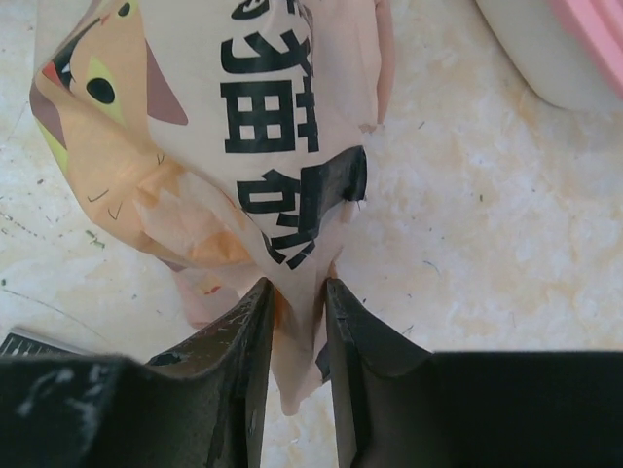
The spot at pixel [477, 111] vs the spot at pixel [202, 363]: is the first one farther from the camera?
yes
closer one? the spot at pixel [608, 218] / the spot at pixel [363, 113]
spot at pixel [363, 113]
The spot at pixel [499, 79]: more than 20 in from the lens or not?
no
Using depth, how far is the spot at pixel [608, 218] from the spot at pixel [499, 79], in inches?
6.1
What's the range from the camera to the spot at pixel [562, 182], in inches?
12.2
